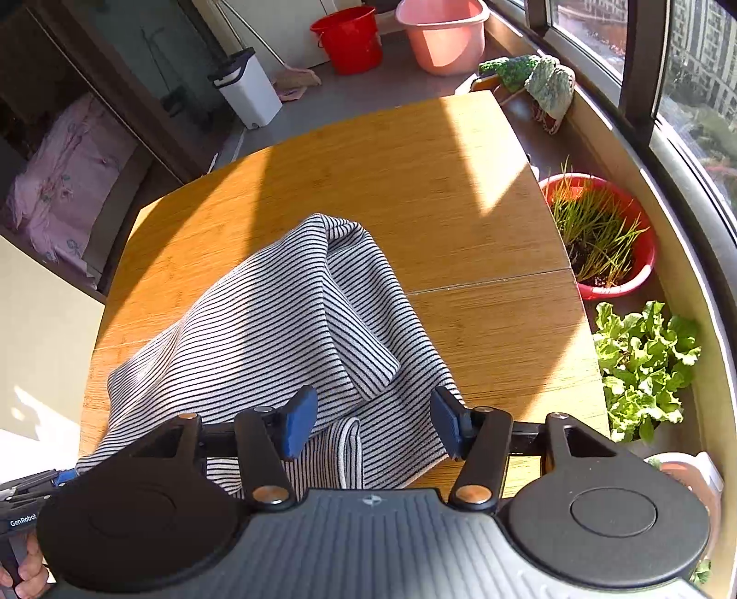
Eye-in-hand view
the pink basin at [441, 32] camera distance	1006 millimeters
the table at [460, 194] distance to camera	285 millimeters
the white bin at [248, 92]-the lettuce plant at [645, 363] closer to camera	The lettuce plant
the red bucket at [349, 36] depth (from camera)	1221 millimeters
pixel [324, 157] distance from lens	367 millimeters
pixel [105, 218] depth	1305 millimeters
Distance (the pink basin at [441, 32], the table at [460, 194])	1253 millimeters
